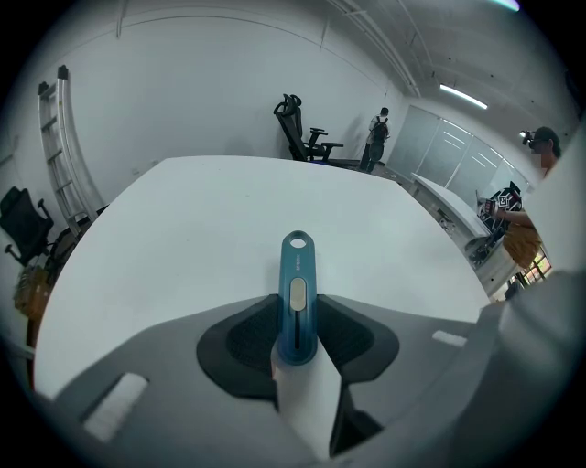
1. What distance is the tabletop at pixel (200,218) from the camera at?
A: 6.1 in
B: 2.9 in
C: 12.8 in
A
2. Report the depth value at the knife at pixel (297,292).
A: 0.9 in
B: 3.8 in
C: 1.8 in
B
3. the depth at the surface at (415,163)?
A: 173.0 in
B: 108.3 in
B
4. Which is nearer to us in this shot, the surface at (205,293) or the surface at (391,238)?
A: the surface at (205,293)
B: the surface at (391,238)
A
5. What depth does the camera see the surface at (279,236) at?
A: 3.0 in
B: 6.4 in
B
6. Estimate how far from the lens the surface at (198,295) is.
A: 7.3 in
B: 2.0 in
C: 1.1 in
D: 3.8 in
D
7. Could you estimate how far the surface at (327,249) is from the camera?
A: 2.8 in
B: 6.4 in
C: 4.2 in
B
